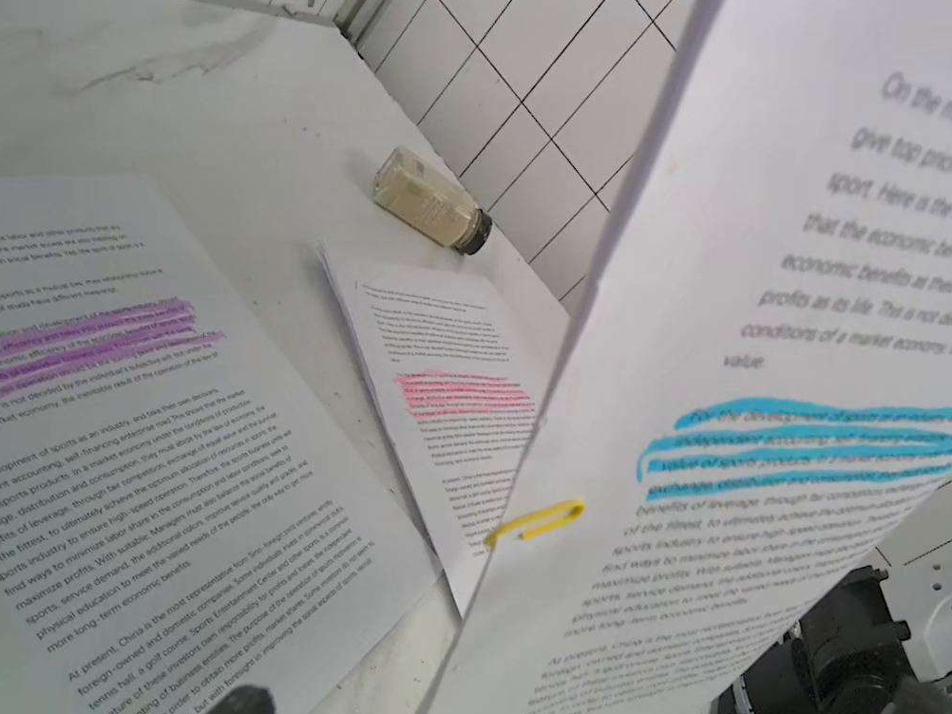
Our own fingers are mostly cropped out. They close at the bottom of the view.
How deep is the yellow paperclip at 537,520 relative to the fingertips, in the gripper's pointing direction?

around 3.7 centimetres

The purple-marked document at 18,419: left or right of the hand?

left

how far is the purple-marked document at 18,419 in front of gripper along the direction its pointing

around 17.1 centimetres

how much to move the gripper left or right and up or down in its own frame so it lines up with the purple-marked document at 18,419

23.6 centimetres left, then 6.1 centimetres down

